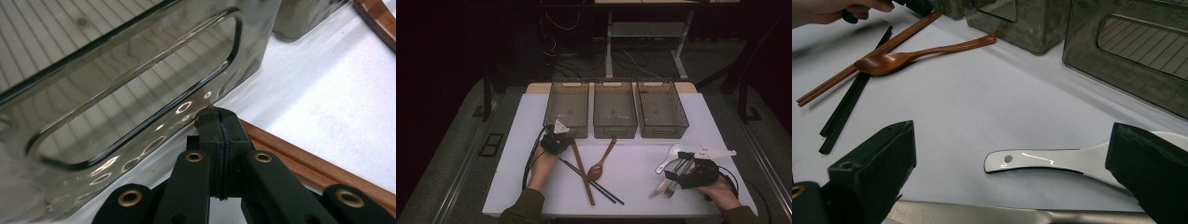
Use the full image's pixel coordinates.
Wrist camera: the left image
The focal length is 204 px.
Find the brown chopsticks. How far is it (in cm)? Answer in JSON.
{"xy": [317, 163], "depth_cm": 9.0}
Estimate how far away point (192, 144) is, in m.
0.08
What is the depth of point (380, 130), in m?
0.11
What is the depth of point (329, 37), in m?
0.14
